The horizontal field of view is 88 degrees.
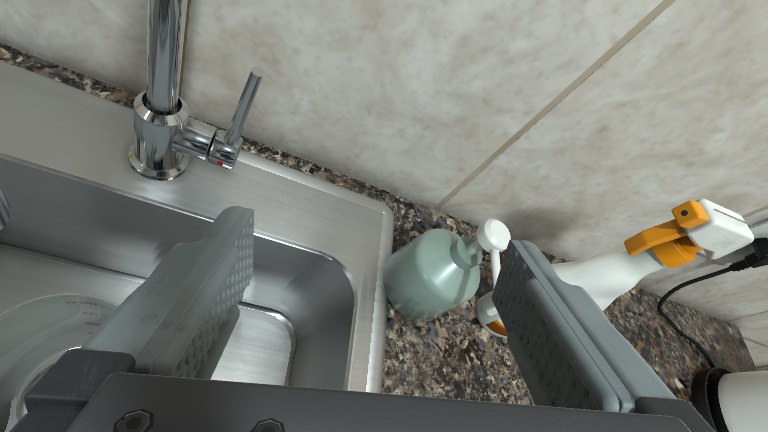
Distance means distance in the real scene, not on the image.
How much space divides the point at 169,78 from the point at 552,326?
12.67 inches

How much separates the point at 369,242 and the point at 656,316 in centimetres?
54.4

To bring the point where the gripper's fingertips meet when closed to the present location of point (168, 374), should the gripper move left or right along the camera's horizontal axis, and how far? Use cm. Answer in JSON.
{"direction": "left", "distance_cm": 4.1}

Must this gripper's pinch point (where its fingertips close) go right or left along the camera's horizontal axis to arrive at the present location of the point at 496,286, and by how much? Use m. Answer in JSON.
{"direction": "right", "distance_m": 0.046}

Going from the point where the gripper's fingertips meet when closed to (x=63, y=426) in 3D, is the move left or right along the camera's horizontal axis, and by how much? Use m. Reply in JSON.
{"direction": "left", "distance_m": 0.049}

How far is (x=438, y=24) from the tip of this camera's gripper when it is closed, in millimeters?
263

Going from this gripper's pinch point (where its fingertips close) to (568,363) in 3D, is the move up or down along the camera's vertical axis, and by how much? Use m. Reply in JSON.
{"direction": "down", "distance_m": 0.023}

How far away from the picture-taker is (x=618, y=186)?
48.9cm

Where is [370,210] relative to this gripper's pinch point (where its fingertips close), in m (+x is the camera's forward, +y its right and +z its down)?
(0.344, -0.015, -0.022)

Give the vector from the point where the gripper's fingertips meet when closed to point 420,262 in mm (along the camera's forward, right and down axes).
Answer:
(246, 38, 31)

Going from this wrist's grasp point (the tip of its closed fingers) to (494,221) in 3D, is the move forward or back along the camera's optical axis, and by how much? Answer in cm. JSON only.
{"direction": "forward", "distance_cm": 21.5}

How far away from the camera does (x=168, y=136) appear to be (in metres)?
0.35

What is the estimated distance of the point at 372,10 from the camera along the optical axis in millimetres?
334

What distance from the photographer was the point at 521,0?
31.8 cm

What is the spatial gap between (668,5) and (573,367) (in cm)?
34.5

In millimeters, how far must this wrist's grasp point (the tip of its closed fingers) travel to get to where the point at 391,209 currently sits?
365

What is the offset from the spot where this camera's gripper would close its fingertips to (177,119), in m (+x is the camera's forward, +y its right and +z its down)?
(0.190, -0.177, -0.099)

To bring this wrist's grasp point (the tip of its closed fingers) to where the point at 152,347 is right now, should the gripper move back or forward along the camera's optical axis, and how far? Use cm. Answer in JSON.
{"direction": "back", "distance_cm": 7.4}

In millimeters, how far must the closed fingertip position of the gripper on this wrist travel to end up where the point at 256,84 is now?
221

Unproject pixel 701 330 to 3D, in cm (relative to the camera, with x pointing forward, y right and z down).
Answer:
(72.4, 57.8, 20.9)
